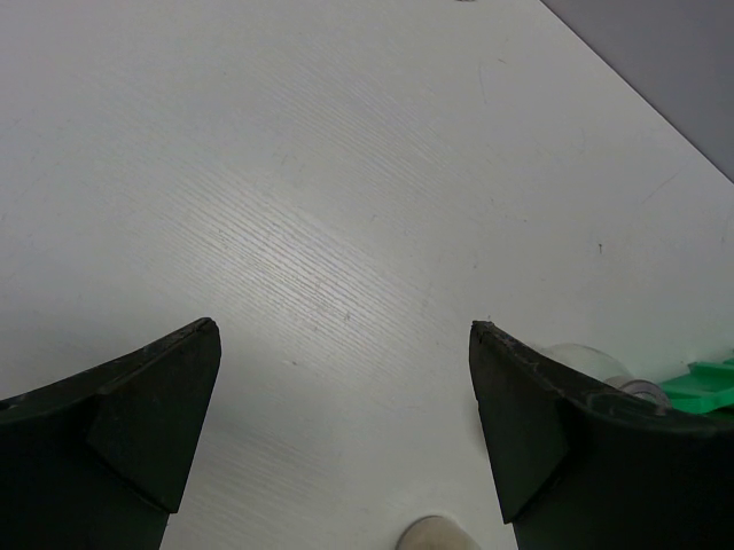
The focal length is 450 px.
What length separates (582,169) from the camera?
424 mm

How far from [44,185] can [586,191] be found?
439mm

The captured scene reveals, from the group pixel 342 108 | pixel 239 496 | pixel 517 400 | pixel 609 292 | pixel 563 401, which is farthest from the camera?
pixel 609 292

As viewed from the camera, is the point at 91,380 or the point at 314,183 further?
the point at 314,183

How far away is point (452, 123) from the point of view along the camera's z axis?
0.380 meters

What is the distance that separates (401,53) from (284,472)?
339 millimetres

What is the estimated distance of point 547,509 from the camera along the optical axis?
0.088 meters

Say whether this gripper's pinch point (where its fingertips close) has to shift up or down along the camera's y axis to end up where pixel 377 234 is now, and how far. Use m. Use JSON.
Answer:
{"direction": "up", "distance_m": 0.052}

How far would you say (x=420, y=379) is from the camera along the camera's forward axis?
355 millimetres

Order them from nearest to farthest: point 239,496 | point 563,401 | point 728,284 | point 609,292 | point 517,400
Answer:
point 563,401 → point 517,400 → point 239,496 → point 609,292 → point 728,284

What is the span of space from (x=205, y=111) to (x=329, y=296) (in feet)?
0.517

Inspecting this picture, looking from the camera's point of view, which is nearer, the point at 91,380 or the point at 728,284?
the point at 91,380

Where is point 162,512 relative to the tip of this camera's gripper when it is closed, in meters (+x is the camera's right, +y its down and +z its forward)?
(-0.041, 0.039, -0.043)

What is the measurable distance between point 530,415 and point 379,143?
0.295 meters

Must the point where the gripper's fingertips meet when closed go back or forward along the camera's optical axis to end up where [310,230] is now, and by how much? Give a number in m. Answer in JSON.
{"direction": "forward", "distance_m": 0.184}

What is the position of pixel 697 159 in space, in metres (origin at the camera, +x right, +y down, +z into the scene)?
(0.364, -0.128, 0.477)

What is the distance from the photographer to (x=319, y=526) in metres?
0.322

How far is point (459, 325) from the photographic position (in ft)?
1.212

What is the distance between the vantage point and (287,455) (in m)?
0.318

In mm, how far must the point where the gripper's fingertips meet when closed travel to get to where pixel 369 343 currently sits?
197

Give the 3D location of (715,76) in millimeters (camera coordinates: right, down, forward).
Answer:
(325, -185, 406)

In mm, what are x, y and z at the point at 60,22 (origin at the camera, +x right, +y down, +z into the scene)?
(-194, -167, 289)

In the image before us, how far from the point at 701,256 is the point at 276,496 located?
481 millimetres

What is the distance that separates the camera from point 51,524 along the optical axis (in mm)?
71

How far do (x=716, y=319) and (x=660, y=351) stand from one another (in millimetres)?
90

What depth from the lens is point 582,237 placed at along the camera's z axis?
41.8cm

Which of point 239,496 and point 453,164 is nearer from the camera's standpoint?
point 239,496
